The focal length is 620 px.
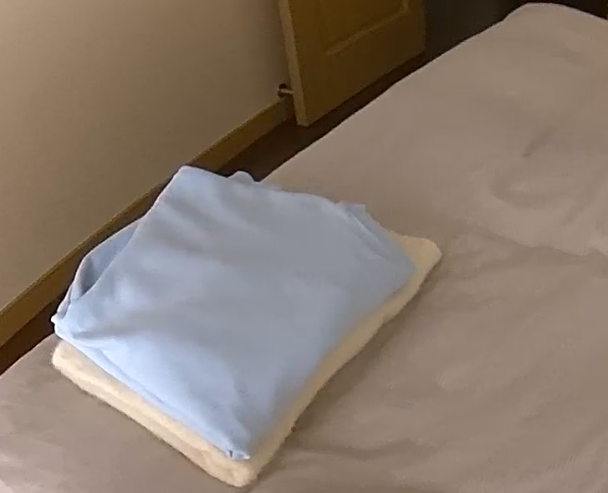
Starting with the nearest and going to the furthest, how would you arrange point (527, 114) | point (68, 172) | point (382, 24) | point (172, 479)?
point (172, 479) → point (527, 114) → point (68, 172) → point (382, 24)

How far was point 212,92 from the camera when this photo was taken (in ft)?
6.045

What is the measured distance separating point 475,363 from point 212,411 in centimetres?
24.4

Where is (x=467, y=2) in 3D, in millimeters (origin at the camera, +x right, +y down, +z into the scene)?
(825, -1284, 2979)

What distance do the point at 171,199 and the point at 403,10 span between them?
6.447ft

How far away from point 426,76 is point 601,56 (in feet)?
1.198

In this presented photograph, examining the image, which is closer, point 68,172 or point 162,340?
point 162,340

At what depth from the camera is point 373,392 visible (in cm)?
55.5

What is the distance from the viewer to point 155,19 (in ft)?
5.250

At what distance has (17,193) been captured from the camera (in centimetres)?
142.8

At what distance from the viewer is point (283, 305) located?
1.736 ft

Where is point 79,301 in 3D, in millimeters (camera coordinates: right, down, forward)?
(-204, 45, 544)

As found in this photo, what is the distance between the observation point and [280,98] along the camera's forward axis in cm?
207.6

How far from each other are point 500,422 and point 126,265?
0.363 m

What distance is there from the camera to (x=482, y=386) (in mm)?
534

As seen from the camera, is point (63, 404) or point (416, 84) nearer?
point (63, 404)

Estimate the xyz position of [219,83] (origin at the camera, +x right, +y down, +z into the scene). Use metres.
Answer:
(-0.249, -0.501, 1.859)

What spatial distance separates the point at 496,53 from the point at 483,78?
12.7 centimetres

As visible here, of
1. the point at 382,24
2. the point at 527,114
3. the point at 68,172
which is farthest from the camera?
the point at 382,24

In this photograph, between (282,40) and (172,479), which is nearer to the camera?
(172,479)

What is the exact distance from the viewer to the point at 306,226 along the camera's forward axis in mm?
602

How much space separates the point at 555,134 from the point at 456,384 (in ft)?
1.536

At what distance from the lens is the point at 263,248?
1.893 ft
